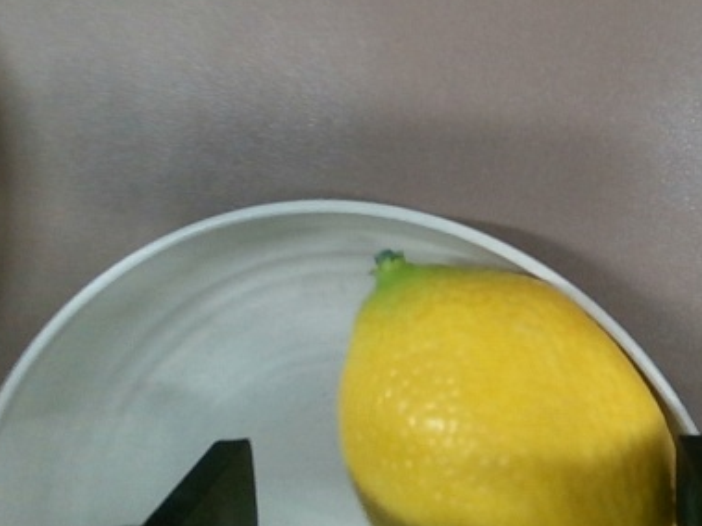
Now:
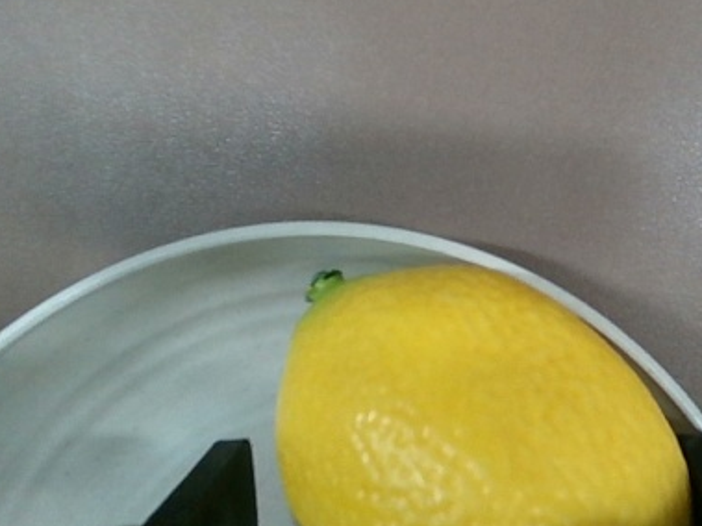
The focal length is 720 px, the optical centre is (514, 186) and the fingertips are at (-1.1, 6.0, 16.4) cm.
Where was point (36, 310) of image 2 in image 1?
[108, 272]
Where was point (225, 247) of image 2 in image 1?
[266, 218]
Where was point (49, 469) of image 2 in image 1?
[125, 409]
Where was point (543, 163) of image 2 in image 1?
[548, 149]
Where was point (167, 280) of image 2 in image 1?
[225, 246]
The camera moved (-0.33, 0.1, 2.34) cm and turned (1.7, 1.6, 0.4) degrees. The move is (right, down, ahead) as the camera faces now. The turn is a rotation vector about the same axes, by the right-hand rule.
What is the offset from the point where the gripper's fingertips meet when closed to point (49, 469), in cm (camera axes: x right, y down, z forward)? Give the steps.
Same point in image 1: (125, 409)
Lens distortion: small
Corrected for the turn = (125, 409) rotated by (-1.7, -1.6, -0.4) degrees = (96, 439)
Disparity in x = 96 - 49 = 47 px
Pixels from centre = 96 - 514 = -418 px
Depth = (focal length · move right - pixels from centre · move ahead) / disparity = (720 · (-0.33) - (-418) · 2.34) / 47 = (-237.6 - (-978.12)) / 47 = 740.52 / 47 = 15.8 cm
Right of the camera ≈ -10.4 cm
Down from the camera ≈ 6.3 cm
Offset = (right, down, depth) - fingertips = (-10.4, 6.3, 15.8) - (-1.1, 6.0, 16.4) = (-9.3, 0.3, -0.6) cm
Between the fingers? no
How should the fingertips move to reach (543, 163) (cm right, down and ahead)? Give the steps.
Same point in image 1: (548, 149)
Lens distortion: small
Corrected for the turn = (548, 149) rotated by (-1.7, -1.6, -0.4) degrees = (528, 170)
Disparity in x = 528 - 543 = -15 px
Pixels from centre = 528 - 514 = 14 px
Depth = (focal length · move right - pixels from centre · move ahead) / disparity = (720 · (-0.33) - 14 · 2.34) / (-15) = (-237.6 - 32.76) / (-15) = -270.36 / (-15) = 18.0 cm
Right of the camera = (x - centre x) · depth / focal length = (543 - 514) · 18.0 / 720 = 0.7 cm
Down from the camera = (y - centre y) · depth / focal length = (163 - 186) · 18.0 / 720 = -0.6 cm
Offset = (right, down, depth) - fingertips = (0.7, -0.6, 18.0) - (-1.1, 6.0, 16.4) = (1.8, -6.6, 1.6) cm
Between the fingers? no
